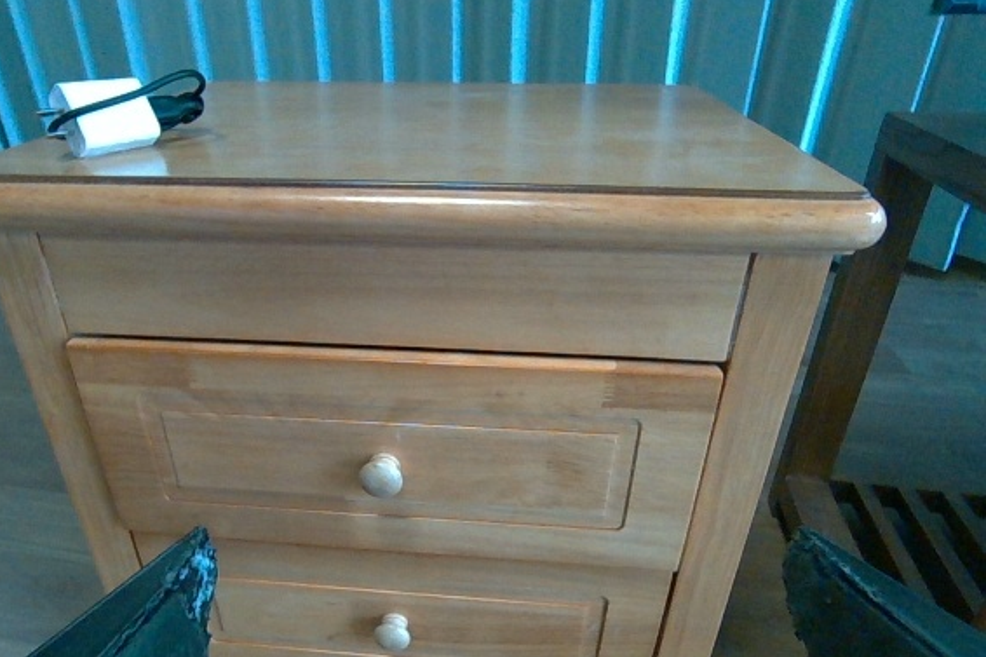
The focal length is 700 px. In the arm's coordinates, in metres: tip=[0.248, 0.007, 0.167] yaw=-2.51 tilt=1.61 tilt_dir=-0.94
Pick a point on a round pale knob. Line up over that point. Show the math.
Round pale knob: at (382, 476)
Going straight down, the gripper lands: below the image
Gap right in the image ≈ -0.041 m
Gap up in the image ≈ 0.256 m
Image right, in the arm's axes = (cos(yaw), sin(yaw)) = (cos(-2.51), sin(-2.51)) = (-0.807, -0.590)
Image up, in the arm's axes = (-sin(yaw), cos(yaw)) = (0.590, -0.807)
Move = gap right × image right + gap up × image up = -0.041 × (-0.807, -0.590) + 0.256 × (0.590, -0.807) = (0.184, -0.182) m
Goal = tip + move = (0.248, 0.007) + (0.184, -0.182) = (0.432, -0.175) m
Length of the move = √(0.184² + (-0.182)²) = 0.259 m
Lined up already (within 0.02 m)? 0.259 ≥ 0.02, so no
